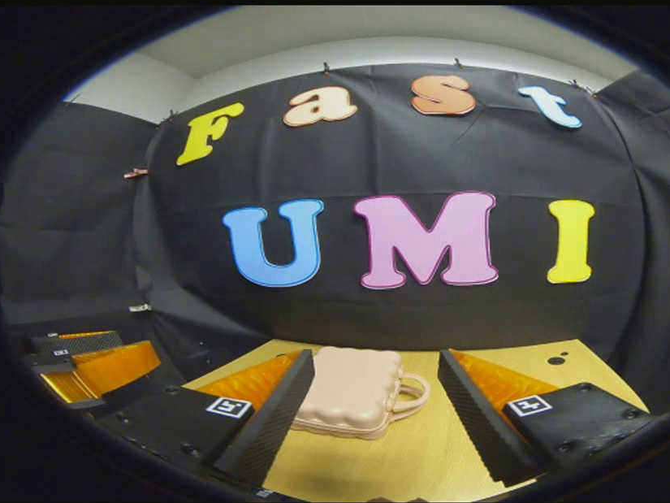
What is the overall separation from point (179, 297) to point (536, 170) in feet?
3.770

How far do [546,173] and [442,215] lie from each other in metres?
0.335

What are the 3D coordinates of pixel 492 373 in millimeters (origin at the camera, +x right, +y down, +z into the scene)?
(75, 67, 86)

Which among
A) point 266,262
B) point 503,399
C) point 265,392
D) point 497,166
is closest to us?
point 503,399

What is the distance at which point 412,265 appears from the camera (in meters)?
0.556

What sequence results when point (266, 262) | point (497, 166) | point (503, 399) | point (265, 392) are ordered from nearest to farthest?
point (503, 399) → point (265, 392) → point (497, 166) → point (266, 262)

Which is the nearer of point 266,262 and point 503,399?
point 503,399

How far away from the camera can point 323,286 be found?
25.03 inches

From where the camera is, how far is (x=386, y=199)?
1.760 ft

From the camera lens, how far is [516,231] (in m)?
0.463

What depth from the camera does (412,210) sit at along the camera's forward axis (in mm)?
528

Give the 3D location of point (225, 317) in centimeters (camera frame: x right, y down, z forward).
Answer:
(-38.5, 24.1, 75.0)

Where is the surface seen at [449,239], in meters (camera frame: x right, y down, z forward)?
(0.258, -0.036, 0.518)

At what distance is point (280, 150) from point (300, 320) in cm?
53.7

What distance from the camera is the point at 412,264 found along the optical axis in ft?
1.823

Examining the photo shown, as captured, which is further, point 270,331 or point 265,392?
point 270,331

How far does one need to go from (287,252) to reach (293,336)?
29.5 centimetres

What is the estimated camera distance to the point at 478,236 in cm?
49.3

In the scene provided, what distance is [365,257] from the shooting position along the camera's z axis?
0.588 m

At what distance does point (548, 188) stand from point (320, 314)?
28.83 inches

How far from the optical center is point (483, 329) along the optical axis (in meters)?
0.542

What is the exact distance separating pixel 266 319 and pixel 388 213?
1.645 ft
